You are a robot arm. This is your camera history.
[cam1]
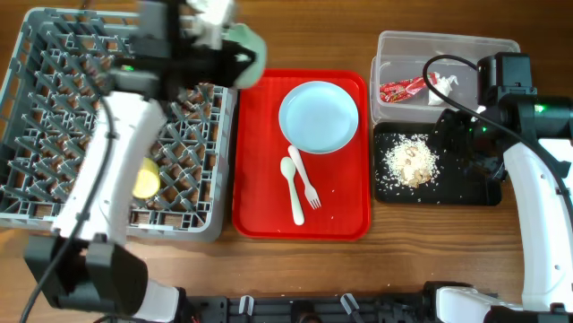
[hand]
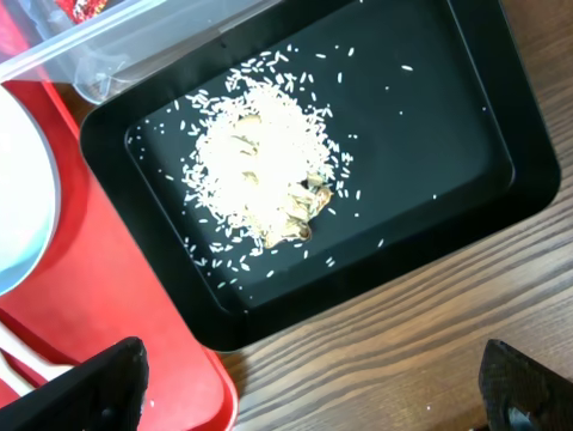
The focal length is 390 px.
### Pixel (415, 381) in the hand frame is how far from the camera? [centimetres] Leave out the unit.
31.3

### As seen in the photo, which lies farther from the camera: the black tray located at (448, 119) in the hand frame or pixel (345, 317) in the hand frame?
pixel (345, 317) in the hand frame

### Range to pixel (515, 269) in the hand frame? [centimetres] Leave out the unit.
28.6

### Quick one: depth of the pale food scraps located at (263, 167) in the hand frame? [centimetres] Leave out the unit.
27.6

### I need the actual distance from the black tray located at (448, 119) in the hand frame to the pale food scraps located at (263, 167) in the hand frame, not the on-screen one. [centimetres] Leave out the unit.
13.5

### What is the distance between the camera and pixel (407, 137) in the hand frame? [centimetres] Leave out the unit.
27.0

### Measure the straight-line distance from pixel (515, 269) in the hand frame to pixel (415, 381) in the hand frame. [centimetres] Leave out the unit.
12.0

